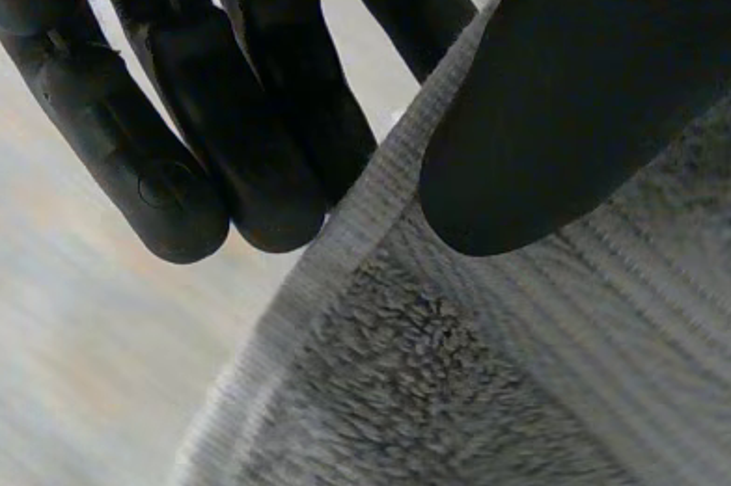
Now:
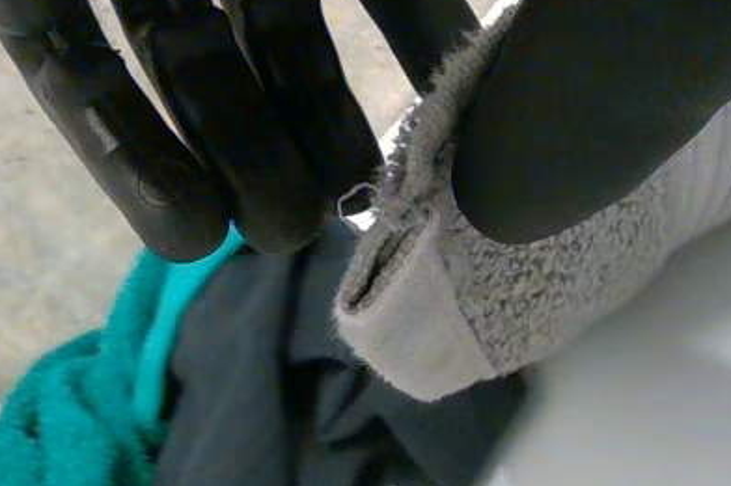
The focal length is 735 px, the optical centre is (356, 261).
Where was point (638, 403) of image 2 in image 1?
out of view
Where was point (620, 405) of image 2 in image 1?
out of view
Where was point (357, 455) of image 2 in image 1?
out of view
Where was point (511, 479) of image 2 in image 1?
out of view
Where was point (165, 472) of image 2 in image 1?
out of view
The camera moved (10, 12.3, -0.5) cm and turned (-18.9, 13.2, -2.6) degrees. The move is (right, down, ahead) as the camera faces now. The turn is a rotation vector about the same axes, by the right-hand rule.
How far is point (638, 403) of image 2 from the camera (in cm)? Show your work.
Same point in image 1: out of view, so can't triangulate
Depth ≈ 20.9 cm
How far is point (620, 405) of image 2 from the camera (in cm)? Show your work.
Same point in image 1: out of view, so can't triangulate
Depth ≈ 21.4 cm
